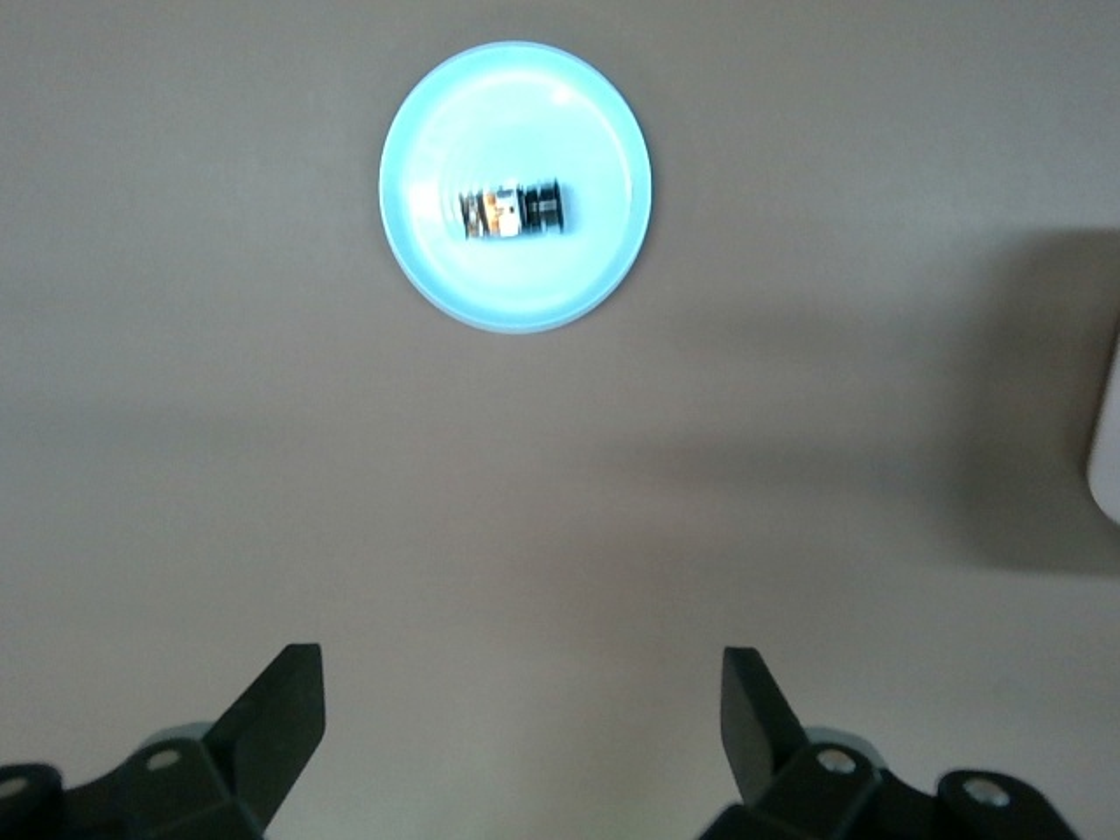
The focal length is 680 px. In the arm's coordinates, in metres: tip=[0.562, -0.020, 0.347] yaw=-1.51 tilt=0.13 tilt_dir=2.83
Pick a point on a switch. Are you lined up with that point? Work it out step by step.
Switch: pixel (506, 210)
Going straight down, the gripper lands at: (573, 412)
Error right in the image: about -0.039 m
Error up in the image: about 0.142 m
Image right, in the arm's axes = (cos(yaw), sin(yaw)) = (cos(-1.51), sin(-1.51)) = (0.061, -0.998)
Image up, in the arm's axes = (-sin(yaw), cos(yaw)) = (0.998, 0.061)
Move = error right * image right + error up * image up = -0.039 * (0.061, -0.998) + 0.142 * (0.998, 0.061) = (0.139, 0.048) m
Goal = tip + move = (0.562, -0.020) + (0.139, 0.048) = (0.701, 0.028) m
Distance to move = sqrt(0.139^2 + 0.048^2) = 0.147 m
Lined up (within 0.02 m)? 0.147 >= 0.02, so no
